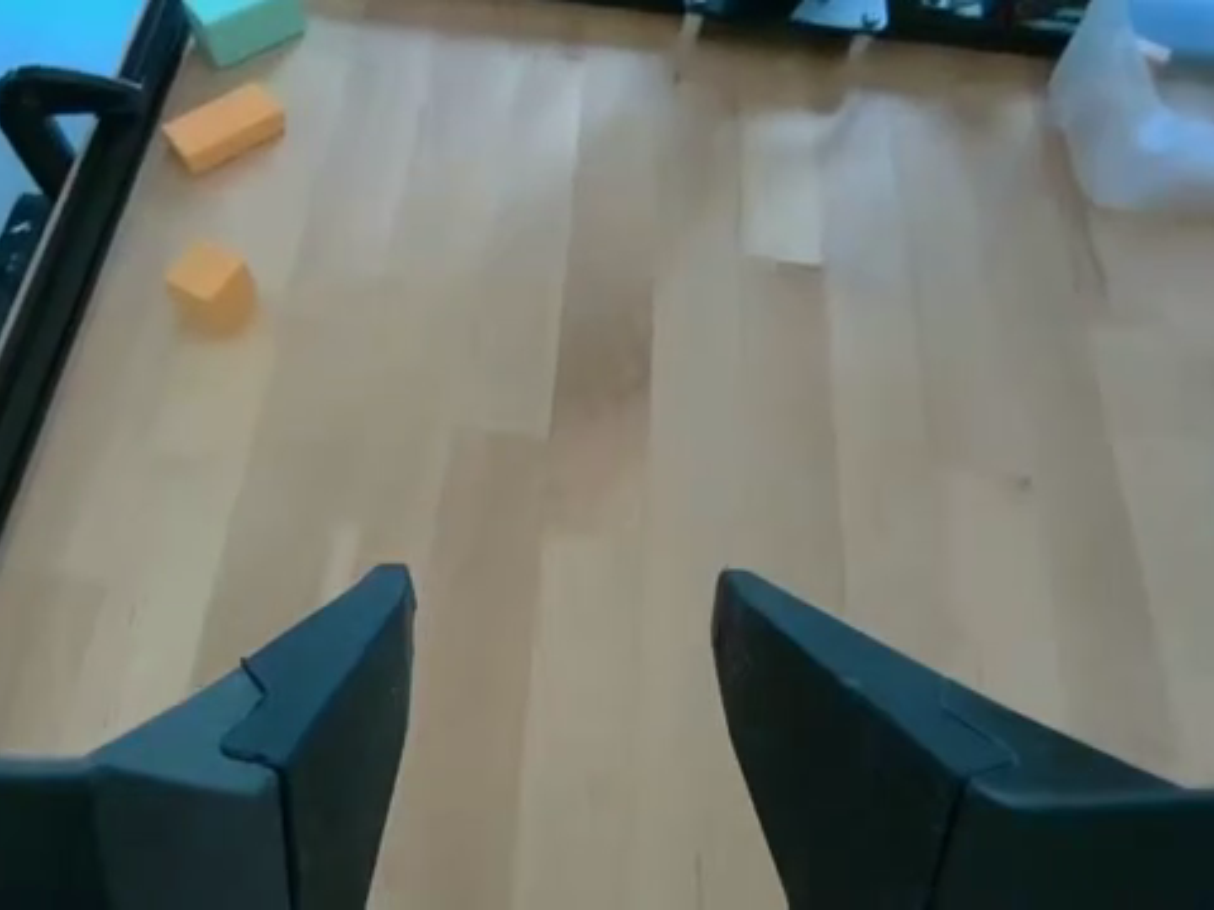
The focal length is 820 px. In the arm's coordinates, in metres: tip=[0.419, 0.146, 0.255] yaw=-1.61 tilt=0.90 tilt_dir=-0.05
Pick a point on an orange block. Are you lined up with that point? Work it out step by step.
Orange block: pixel (223, 127)
Spot straight below the gripper: (508, 845)
Gap right in the image ≈ -0.161 m
Gap up in the image ≈ 0.365 m
Image right, in the arm's axes = (cos(yaw), sin(yaw)) = (cos(-1.61), sin(-1.61)) = (-0.039, -0.999)
Image up, in the arm's axes = (-sin(yaw), cos(yaw)) = (0.999, -0.039)
Move = gap right × image right + gap up × image up = -0.161 × (-0.039, -0.999) + 0.365 × (0.999, -0.039) = (0.371, 0.147) m
New position = tip + move = (0.419, 0.146) + (0.371, 0.147) = (0.790, 0.293) m
Distance to move = √(0.371² + 0.147²) = 0.399 m
Lined up (within 0.02 m)? 0.399 ≥ 0.02, so no
